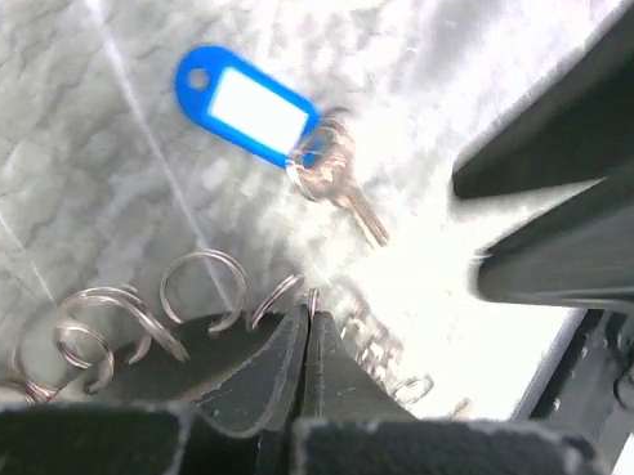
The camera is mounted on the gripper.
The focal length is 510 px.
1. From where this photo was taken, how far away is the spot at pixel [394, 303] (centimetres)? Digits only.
19.6
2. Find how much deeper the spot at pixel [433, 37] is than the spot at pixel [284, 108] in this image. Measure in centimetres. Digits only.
3.5
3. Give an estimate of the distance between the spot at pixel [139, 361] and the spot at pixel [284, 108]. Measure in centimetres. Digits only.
8.4
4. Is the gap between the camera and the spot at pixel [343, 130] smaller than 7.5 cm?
No
